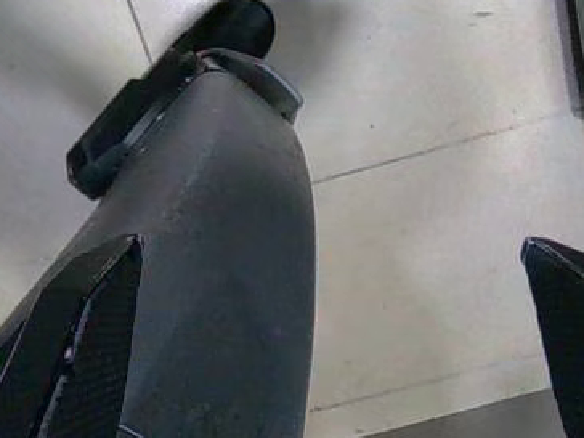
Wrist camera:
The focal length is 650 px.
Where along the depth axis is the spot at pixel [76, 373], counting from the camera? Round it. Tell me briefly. The distance from the camera to the spot at pixel [76, 373] is 0.08 meters.
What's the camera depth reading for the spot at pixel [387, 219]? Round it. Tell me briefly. The spot at pixel [387, 219] has a depth from the camera of 0.70 meters.
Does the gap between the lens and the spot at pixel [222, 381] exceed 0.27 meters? no
